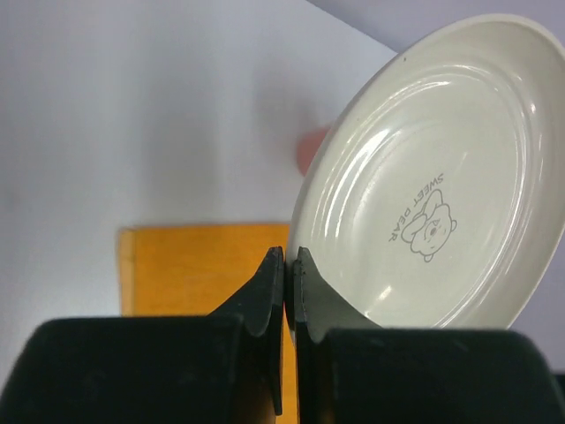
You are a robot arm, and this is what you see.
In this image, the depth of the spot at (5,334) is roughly 231mm.
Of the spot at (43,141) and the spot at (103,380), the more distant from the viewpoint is the spot at (43,141).
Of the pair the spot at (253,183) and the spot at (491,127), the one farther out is the spot at (253,183).
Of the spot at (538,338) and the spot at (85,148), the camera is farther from the spot at (538,338).
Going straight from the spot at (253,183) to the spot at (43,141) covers 188mm.
